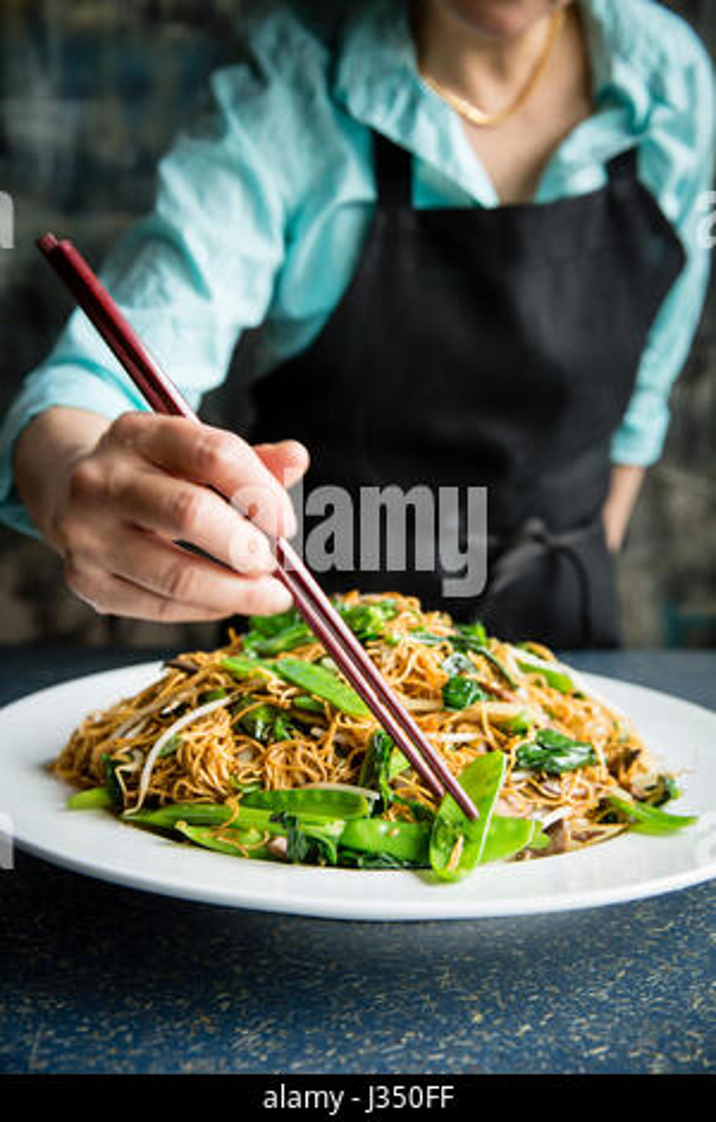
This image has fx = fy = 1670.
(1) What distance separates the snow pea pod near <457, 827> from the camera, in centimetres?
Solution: 60.7 centimetres
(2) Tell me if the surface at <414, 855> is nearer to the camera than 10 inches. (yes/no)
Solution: No
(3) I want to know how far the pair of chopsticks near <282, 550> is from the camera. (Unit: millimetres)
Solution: 600 millimetres
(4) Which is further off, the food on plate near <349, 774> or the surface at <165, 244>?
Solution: The surface at <165, 244>
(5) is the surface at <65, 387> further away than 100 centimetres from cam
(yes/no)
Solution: No
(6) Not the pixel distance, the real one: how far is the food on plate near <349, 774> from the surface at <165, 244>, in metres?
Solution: 0.395 metres
